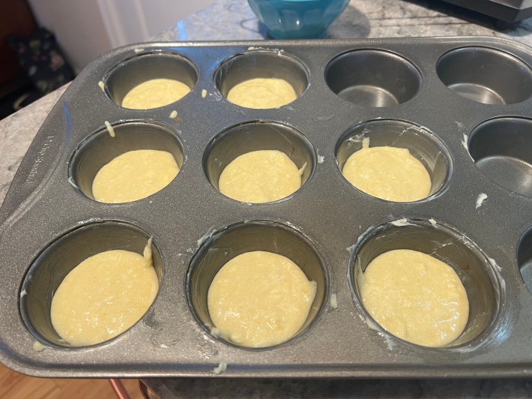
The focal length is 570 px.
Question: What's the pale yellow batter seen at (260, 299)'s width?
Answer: Approximately 5.0 centimetres.

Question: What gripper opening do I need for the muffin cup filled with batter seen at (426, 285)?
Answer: The muffin cup filled with batter seen at (426, 285): about 7.5 centimetres.

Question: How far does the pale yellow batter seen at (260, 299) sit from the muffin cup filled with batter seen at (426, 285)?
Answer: 7.7 centimetres or so.

